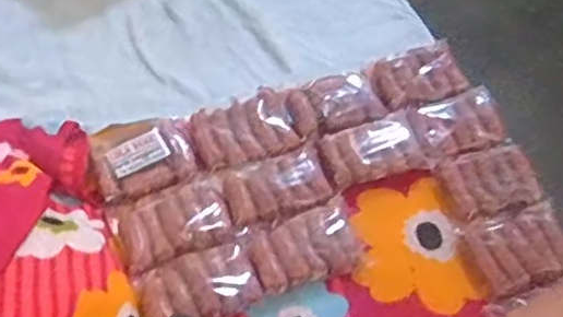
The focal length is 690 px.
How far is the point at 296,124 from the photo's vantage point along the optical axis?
0.95 m

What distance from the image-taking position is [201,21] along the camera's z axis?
108.5 centimetres

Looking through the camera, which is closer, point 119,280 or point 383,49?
point 119,280

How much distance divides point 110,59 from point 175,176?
23.6cm

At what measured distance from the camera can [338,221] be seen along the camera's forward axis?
2.798ft

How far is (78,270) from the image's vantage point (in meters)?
0.76

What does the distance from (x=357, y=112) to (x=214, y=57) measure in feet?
0.80

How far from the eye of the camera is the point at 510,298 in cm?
80.5

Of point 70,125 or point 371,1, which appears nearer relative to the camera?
point 70,125

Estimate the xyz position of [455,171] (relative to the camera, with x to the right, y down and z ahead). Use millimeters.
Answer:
(231, 17, 908)

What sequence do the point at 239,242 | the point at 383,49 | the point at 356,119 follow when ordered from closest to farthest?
the point at 239,242, the point at 356,119, the point at 383,49

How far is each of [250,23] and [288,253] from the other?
1.390ft

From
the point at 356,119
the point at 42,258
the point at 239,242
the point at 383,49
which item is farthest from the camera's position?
the point at 383,49

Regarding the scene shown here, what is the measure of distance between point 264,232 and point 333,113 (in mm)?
210

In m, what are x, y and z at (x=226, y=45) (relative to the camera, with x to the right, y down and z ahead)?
(-0.084, -0.174, 1.064)

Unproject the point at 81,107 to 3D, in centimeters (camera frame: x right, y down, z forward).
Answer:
(-27.2, -6.9, 95.5)

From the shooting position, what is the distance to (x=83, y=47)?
1032 mm

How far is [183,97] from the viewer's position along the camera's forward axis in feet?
3.29

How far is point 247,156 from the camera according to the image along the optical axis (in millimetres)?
917

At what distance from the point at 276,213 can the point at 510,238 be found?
0.954ft

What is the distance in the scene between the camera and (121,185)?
2.870 feet

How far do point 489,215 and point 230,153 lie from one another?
0.34 meters

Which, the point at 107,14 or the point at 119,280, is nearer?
the point at 119,280
